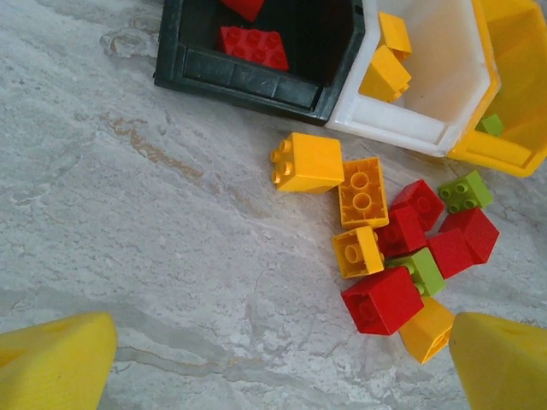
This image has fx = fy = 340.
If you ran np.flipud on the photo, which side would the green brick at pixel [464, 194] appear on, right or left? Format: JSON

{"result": "right"}

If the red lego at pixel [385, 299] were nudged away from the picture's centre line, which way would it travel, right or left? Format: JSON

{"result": "right"}

